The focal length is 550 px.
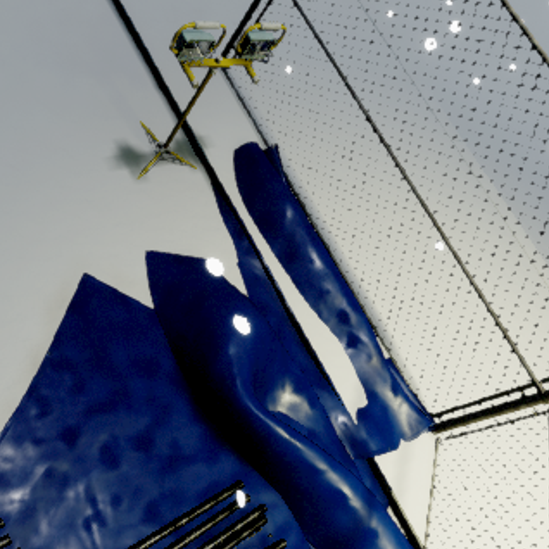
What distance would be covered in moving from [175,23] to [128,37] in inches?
27.8

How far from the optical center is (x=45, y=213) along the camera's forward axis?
5.08 metres

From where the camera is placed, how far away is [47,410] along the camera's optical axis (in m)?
4.27

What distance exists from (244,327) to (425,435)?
3546mm

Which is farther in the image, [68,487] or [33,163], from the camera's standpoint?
[33,163]

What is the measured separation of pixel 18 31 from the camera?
19.2ft

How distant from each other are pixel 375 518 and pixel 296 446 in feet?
3.36

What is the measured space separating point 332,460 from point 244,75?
16.5 ft

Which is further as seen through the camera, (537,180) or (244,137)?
(537,180)

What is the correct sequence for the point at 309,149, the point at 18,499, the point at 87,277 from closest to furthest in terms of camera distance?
1. the point at 18,499
2. the point at 87,277
3. the point at 309,149

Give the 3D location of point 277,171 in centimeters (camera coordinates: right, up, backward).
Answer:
(1, 120, -652)

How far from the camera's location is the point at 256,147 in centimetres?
660

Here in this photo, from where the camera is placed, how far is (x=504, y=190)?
10.4m

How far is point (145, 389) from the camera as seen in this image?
15.8 ft

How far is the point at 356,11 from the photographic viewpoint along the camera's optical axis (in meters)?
9.90

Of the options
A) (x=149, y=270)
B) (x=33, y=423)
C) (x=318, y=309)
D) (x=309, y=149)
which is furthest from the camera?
(x=309, y=149)

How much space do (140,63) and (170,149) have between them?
55.9 inches

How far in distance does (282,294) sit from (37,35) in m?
3.95

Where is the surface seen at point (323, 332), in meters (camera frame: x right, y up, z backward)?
(0.52, -0.64, -6.11)

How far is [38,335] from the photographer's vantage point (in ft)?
14.8

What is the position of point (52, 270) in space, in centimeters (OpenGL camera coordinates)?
(-202, 4, -485)

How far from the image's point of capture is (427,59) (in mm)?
11157
